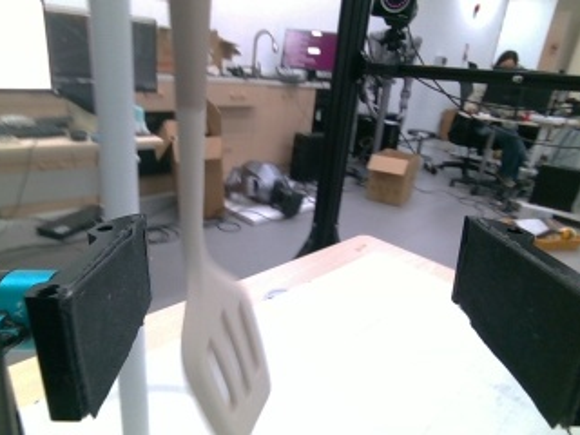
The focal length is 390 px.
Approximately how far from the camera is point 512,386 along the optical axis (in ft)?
1.54

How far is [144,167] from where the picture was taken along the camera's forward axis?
8.780 feet

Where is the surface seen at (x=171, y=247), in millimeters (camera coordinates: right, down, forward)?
(-639, 160, 2077)

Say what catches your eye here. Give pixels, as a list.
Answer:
- spatula (225,352)

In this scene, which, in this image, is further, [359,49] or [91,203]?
[91,203]

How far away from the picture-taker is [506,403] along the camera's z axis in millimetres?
445

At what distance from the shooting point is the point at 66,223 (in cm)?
211.4

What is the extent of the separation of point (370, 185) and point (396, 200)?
9.02 inches

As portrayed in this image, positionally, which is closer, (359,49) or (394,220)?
(359,49)

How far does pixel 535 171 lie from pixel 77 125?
364.6 centimetres

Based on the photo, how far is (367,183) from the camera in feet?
11.86

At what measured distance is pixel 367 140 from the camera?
4167 mm

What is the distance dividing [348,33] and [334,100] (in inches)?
9.00

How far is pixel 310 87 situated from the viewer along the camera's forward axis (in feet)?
11.87

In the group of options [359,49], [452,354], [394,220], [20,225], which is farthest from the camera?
[394,220]

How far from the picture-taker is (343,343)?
0.51 metres

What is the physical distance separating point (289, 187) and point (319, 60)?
1.74m

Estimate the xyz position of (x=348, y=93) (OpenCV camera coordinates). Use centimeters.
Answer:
(21.0, -44.8, 143.4)
